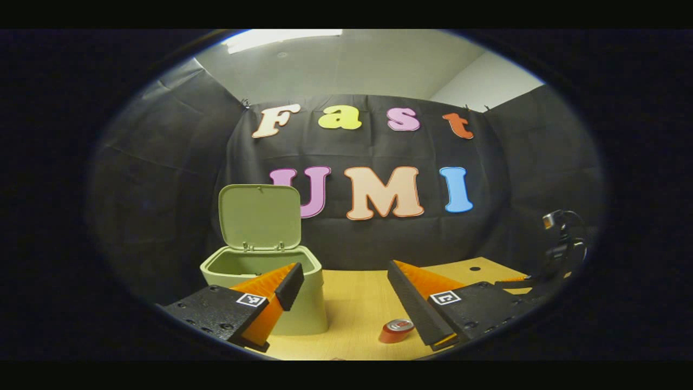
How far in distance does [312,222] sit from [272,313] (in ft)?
2.404

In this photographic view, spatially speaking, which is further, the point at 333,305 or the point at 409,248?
the point at 409,248

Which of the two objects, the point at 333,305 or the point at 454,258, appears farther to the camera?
the point at 454,258

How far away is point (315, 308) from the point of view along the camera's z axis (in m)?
0.248

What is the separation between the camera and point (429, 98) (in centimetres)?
194.1

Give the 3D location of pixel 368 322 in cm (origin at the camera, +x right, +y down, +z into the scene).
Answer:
(6.4, 41.6, 36.7)

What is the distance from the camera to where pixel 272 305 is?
7.4 centimetres

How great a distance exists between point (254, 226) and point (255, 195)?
8.1cm

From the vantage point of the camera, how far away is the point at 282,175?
0.797 meters

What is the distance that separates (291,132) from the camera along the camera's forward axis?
0.849 metres

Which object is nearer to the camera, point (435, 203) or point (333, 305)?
point (333, 305)

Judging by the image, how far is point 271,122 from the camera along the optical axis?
891 millimetres

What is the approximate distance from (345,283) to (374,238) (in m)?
0.272

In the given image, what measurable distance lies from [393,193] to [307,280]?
601mm

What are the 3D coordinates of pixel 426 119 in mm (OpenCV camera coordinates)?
(455, -499, 807)

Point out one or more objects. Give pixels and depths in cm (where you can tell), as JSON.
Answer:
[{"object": "bin", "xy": [306, 307], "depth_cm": 23.3}, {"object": "can", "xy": [397, 330]}, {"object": "wooden table", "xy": [358, 303], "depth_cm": 48.7}]

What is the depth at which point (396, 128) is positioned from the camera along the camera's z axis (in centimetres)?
81.6

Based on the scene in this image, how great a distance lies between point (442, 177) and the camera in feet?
2.376
